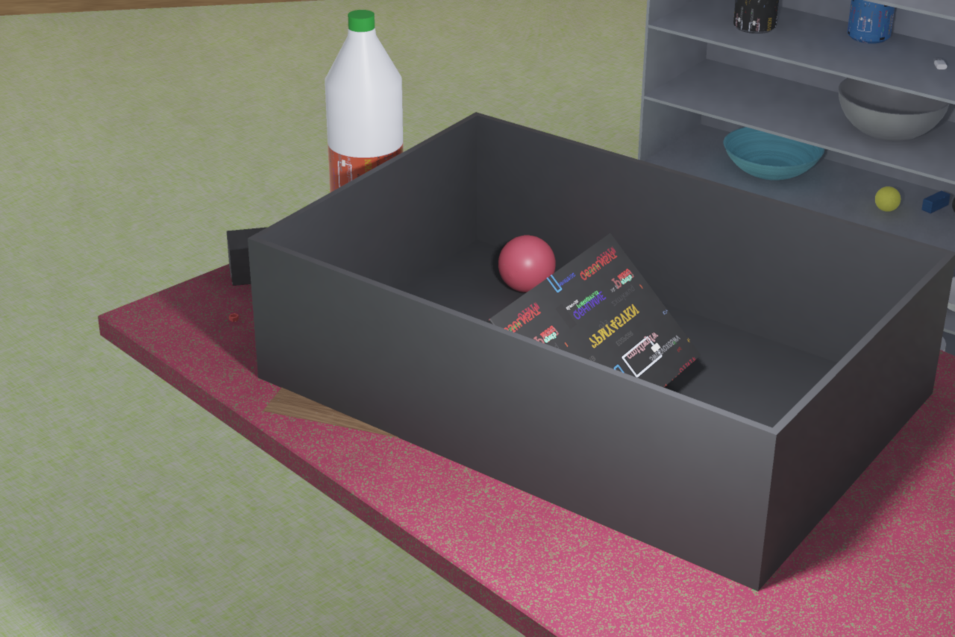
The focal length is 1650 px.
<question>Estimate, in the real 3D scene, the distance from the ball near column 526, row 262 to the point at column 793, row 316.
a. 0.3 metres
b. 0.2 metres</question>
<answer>a. 0.3 metres</answer>
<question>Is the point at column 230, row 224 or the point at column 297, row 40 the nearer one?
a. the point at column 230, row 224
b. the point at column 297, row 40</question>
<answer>a. the point at column 230, row 224</answer>
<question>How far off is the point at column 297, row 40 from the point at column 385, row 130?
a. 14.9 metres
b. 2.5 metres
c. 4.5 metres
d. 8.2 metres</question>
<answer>b. 2.5 metres</answer>
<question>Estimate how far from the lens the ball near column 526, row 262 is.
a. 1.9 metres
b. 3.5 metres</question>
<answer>a. 1.9 metres</answer>
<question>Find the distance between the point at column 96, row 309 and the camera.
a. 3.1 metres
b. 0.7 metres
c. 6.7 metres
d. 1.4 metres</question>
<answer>a. 3.1 metres</answer>
